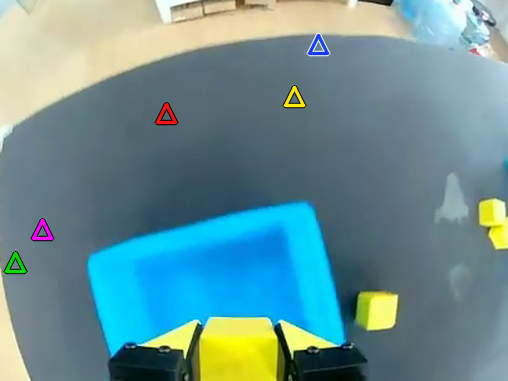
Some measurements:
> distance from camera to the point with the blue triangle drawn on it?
It's 302 mm away.
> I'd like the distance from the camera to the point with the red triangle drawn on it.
Depth: 269 mm.
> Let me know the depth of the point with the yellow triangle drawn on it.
About 279 mm from the camera.
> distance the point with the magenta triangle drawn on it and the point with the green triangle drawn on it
I get 68 mm.
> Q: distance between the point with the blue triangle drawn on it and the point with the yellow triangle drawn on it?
Best guess: 100 mm.
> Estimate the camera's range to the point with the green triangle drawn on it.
221 mm or so.
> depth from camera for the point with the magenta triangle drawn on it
About 233 mm from the camera.
